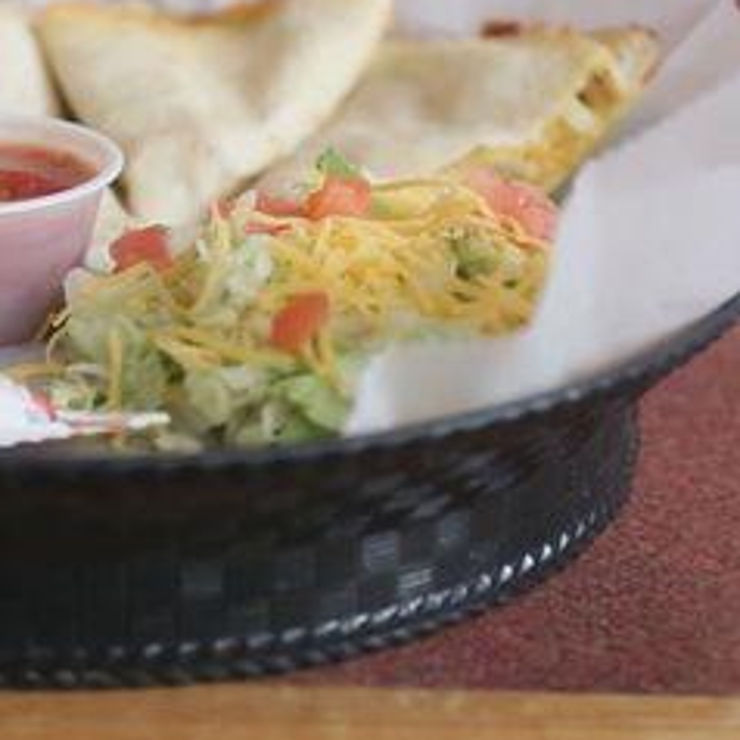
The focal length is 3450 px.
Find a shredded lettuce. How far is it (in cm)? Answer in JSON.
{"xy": [253, 284], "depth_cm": 67.1}
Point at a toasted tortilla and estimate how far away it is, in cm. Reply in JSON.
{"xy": [483, 104], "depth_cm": 82.2}
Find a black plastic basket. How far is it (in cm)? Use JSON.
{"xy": [79, 530], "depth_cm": 60.8}
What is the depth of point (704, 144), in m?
0.713
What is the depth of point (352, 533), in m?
0.627
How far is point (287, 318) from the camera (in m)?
0.655
